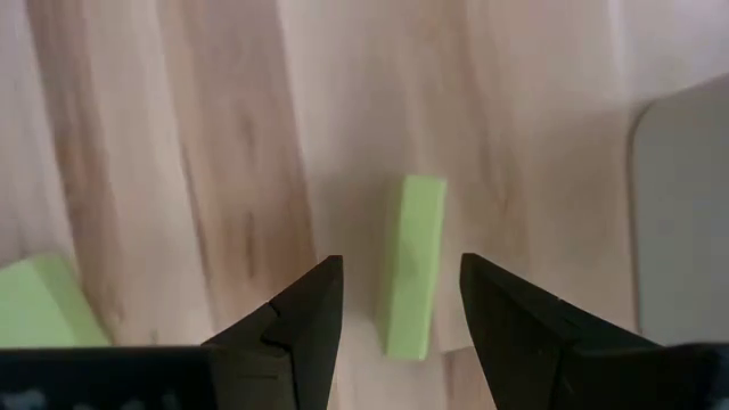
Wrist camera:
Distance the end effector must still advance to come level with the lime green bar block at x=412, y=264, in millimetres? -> 11 millimetres in the pointing direction.
